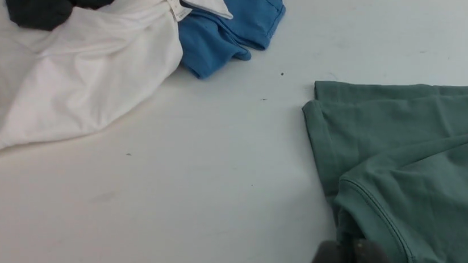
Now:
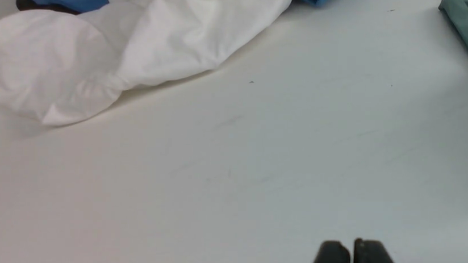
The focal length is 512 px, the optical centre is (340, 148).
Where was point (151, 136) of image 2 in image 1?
[27, 201]
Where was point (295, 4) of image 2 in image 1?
[180, 69]
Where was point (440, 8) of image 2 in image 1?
[303, 110]
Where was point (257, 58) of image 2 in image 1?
[136, 126]
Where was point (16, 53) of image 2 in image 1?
out of view
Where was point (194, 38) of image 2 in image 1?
[78, 101]
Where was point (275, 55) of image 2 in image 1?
[154, 127]
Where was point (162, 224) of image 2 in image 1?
out of view
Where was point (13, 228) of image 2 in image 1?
out of view
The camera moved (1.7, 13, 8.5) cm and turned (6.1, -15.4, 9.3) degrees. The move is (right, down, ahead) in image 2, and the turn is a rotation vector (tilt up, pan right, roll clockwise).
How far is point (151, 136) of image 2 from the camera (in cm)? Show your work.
Same point in image 1: (27, 201)
Lens distortion: small
Corrected for the turn = (27, 201) rotated by (-6.1, 15.4, -9.3) degrees = (203, 283)
Disparity in y = 283 - 136 = 147 px
Pixels from centre = 283 - 148 = 135 px
Depth = (focal length * move down - pixels from centre * move ahead) / disparity = (512 * 13 - 135 * 8.5) / 147 = (6656 - 1147.5) / 147 = 5508.5 / 147 = 37.5 cm
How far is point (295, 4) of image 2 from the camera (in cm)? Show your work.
Same point in image 1: (180, 69)
Lens distortion: small
Corrected for the turn = (180, 69) rotated by (-6.1, 15.4, -9.3) degrees = (317, 141)
Disparity in y = 141 - 4 = 137 px
Pixels from centre = 141 - 148 = -7 px
Depth = (focal length * move down - pixels from centre * move ahead) / disparity = (512 * 13 - (-7) * 8.5) / 137 = (6656 - (-59.5)) / 137 = 6715.5 / 137 = 49.0 cm
